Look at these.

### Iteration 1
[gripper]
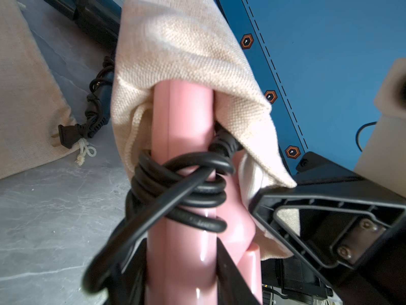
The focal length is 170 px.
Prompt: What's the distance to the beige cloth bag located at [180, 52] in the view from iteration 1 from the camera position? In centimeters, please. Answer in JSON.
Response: {"answer_cm": 7.1}


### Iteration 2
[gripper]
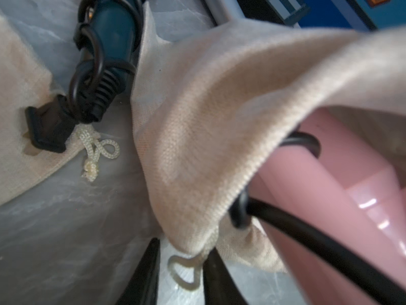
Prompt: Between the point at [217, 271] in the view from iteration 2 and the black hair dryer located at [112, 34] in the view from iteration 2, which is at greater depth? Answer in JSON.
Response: {"answer": "black hair dryer located at [112, 34] in the view from iteration 2"}


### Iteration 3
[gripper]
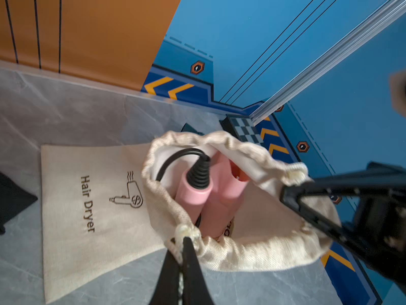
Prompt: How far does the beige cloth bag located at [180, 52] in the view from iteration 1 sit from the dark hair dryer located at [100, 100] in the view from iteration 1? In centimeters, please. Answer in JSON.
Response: {"answer_cm": 20.1}

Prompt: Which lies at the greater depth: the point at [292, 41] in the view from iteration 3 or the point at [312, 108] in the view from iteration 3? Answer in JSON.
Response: {"answer": "point at [312, 108] in the view from iteration 3"}

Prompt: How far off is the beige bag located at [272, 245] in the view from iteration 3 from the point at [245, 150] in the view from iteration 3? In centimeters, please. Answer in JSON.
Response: {"answer_cm": 7.2}

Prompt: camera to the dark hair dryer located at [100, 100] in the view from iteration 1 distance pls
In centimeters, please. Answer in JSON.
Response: {"answer_cm": 21.9}

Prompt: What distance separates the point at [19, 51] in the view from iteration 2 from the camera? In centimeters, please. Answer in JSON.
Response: {"answer_cm": 9.9}

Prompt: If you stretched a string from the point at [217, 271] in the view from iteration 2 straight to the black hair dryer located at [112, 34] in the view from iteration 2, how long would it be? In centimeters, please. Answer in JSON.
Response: {"answer_cm": 14.2}

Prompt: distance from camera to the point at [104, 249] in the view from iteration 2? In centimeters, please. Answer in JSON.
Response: {"answer_cm": 10.2}

